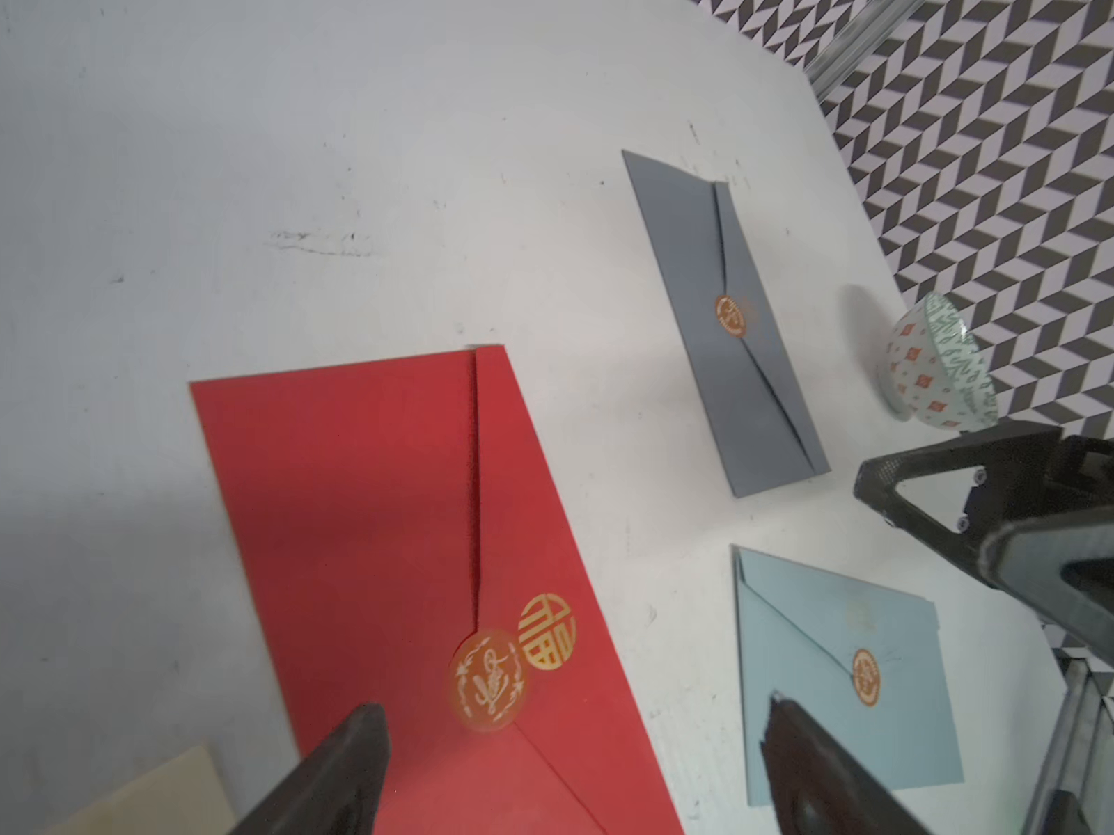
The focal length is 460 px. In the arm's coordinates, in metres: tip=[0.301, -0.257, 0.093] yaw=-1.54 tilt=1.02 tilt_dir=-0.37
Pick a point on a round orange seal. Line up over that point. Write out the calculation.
Round orange seal: pixel (487, 676)
Where the gripper would land: (426, 698)
Gap right in the image ≈ 0.022 m
Gap up in the image ≈ 0.006 m
Image right, in the arm's axes = (cos(yaw), sin(yaw)) = (cos(-1.54), sin(-1.54)) = (0.031, -1.000)
Image up, in the arm's axes = (-sin(yaw), cos(yaw)) = (1.000, 0.031)
Move = gap right × image right + gap up × image up = 0.022 × (0.031, -1.000) + 0.006 × (1.000, 0.031) = (0.007, -0.022) m
Goal = tip + move = (0.301, -0.257) + (0.007, -0.022) = (0.308, -0.279) m
Length of the move = √(0.007² + (-0.022)²) = 0.023 m
Lined up before the move (within 0.02 m)? 0.023 ≥ 0.02, so no
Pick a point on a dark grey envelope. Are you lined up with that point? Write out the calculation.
Dark grey envelope: pixel (771, 450)
Where the gripper would land: (426, 698)
Gap right in the image ≈ 0.210 m
Gap up in the image ≈ 0.131 m
Image right, in the arm's axes = (cos(yaw), sin(yaw)) = (cos(-1.54), sin(-1.54)) = (0.031, -1.000)
Image up, in the arm's axes = (-sin(yaw), cos(yaw)) = (1.000, 0.031)
Move = gap right × image right + gap up × image up = 0.210 × (0.031, -1.000) + 0.131 × (1.000, 0.031) = (0.138, -0.206) m
Goal = tip + move = (0.301, -0.257) + (0.138, -0.206) = (0.439, -0.463) m
Length of the move = √(0.138² + (-0.206)²) = 0.248 m
Lined up (within 0.02 m)? 0.248 ≥ 0.02, so no
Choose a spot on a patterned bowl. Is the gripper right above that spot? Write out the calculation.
Patterned bowl: pixel (933, 375)
Where the gripper would land: (426, 698)
Gap right in the image ≈ 0.362 m
Gap up in the image ≈ 0.208 m
Image right, in the arm's axes = (cos(yaw), sin(yaw)) = (cos(-1.54), sin(-1.54)) = (0.031, -1.000)
Image up, in the arm's axes = (-sin(yaw), cos(yaw)) = (1.000, 0.031)
Move = gap right × image right + gap up × image up = 0.362 × (0.031, -1.000) + 0.208 × (1.000, 0.031) = (0.219, -0.356) m
Goal = tip + move = (0.301, -0.257) + (0.219, -0.356) = (0.520, -0.613) m
Length of the move = √(0.219² + (-0.356)²) = 0.418 m
Lined up (within 0.02 m)? 0.418 ≥ 0.02, so no
